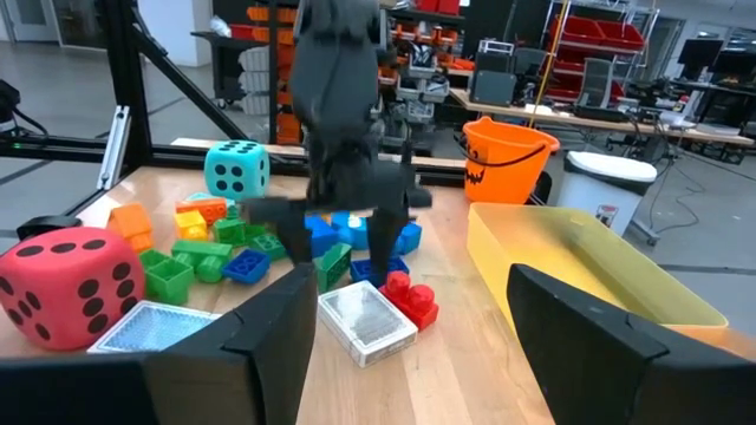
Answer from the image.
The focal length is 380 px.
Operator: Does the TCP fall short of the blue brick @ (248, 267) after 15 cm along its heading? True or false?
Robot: true
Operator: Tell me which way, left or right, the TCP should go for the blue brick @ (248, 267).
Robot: left
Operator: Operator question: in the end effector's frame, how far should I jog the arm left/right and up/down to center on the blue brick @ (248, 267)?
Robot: left by 15.6 cm / down by 14.7 cm
